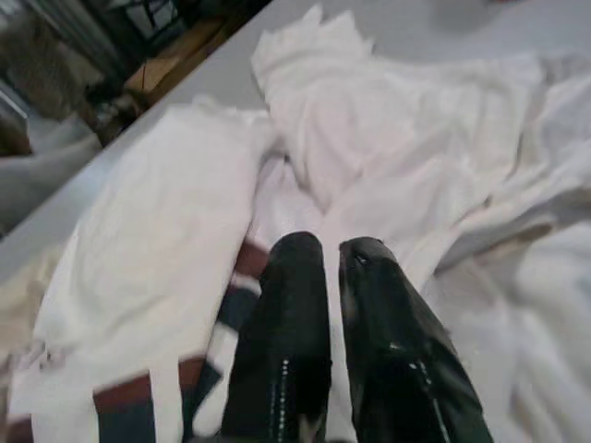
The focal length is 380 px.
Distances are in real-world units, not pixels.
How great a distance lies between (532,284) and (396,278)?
12.4 cm

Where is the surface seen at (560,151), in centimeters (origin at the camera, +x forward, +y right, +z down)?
(22.3, 15.6, -4.3)

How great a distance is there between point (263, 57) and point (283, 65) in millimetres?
66

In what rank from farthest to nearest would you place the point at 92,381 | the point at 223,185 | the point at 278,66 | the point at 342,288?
the point at 278,66 → the point at 223,185 → the point at 92,381 → the point at 342,288

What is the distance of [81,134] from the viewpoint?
1.132m

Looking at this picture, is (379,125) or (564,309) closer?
(564,309)

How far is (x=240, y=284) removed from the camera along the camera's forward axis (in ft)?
0.606

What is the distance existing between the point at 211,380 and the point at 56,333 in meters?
0.100

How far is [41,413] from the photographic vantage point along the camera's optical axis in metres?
0.159

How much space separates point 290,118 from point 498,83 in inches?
6.56

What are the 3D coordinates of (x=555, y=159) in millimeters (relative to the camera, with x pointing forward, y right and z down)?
(220, 151, -38)

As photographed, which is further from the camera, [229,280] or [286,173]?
[286,173]

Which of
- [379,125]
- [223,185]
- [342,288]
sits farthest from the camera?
[379,125]

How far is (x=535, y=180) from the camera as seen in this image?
0.207 m

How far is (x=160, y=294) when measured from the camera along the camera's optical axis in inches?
7.12

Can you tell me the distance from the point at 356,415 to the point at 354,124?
0.910 feet

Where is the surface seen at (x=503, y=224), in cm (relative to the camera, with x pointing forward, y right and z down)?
(18.1, 9.9, 0.0)

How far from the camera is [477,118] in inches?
10.54

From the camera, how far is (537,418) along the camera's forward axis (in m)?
0.142

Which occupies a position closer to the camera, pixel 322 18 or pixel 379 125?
pixel 379 125

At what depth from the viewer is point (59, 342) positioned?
0.605 feet

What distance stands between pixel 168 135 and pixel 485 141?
0.219 meters

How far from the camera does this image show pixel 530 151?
22.9 centimetres
